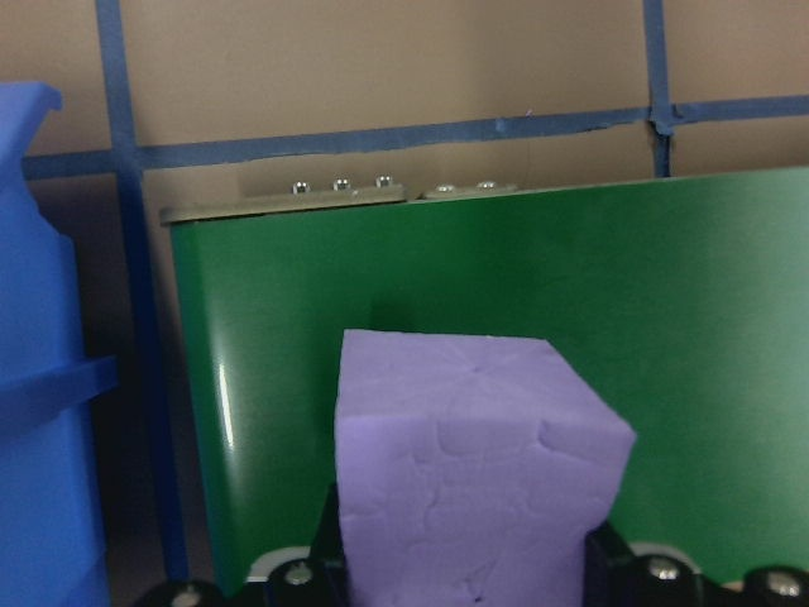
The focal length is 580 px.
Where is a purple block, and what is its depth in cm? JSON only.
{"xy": [482, 458], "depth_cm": 12.7}
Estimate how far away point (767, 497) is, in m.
0.218
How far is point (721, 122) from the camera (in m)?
0.282
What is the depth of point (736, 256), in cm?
21.3
